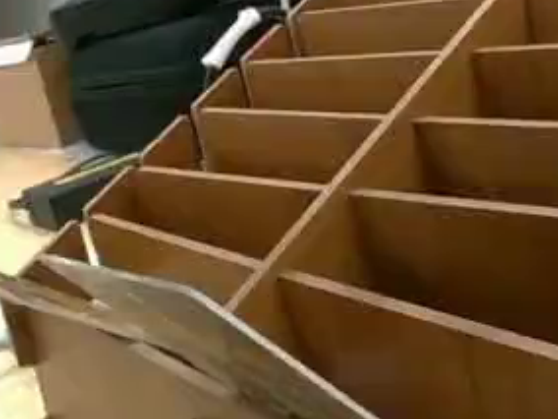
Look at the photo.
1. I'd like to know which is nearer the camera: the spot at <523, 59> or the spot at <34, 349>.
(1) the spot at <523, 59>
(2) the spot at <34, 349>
(1)
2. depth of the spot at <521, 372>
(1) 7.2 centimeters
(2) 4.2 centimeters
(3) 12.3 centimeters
(3)
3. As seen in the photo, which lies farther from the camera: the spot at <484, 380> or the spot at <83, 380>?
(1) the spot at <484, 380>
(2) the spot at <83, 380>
(2)
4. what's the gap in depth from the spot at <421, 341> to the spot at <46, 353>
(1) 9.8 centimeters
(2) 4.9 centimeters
(1)
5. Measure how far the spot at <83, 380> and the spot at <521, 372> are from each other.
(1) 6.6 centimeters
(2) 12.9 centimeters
(2)
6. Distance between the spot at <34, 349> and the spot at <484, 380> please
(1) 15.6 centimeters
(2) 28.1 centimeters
(1)
